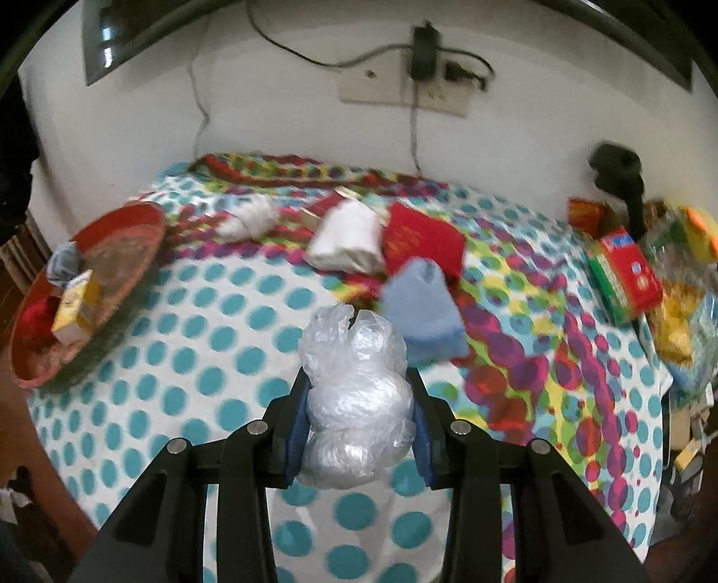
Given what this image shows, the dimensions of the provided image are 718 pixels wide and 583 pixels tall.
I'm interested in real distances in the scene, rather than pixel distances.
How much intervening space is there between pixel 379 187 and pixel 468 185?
5.18 inches

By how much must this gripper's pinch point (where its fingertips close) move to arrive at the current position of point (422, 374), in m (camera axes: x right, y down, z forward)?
(0.044, 0.012, 0.056)

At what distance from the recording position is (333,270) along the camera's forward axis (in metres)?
0.251

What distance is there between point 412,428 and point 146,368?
0.220 meters

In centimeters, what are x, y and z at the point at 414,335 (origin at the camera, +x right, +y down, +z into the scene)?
(3.6, 2.0, 17.1)

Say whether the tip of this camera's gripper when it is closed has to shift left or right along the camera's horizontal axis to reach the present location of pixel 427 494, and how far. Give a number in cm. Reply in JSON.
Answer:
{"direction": "right", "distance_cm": 4.0}

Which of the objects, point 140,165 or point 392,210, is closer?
point 392,210

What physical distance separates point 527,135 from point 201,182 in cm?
49.7

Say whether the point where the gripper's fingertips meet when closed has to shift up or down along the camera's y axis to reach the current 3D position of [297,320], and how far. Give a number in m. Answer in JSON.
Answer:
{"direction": "up", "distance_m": 0.024}

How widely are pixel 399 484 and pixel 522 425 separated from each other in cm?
8.8

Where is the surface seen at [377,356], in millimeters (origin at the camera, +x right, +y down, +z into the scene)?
(7, 19, 101)

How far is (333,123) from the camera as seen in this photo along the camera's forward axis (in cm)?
33.4

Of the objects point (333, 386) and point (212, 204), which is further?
point (212, 204)

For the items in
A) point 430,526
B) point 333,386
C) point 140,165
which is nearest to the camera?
point 333,386

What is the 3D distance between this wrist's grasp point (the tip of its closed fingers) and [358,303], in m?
0.087

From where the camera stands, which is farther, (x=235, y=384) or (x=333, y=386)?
(x=235, y=384)

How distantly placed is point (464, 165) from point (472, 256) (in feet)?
0.529

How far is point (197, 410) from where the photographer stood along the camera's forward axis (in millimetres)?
163

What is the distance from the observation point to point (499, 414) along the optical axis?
159 mm

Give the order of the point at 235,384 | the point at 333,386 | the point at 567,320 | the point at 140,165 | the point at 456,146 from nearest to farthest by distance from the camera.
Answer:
the point at 333,386
the point at 235,384
the point at 567,320
the point at 456,146
the point at 140,165

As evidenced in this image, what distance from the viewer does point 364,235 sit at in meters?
0.221

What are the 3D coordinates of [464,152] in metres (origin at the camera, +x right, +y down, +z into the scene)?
(0.146, -0.208, 0.316)

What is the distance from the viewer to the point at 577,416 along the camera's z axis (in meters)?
0.150

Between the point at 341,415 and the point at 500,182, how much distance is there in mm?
386

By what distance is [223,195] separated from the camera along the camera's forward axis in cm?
35.0

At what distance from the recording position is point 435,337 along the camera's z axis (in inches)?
6.71

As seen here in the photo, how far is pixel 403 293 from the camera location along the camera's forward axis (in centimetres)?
17.6
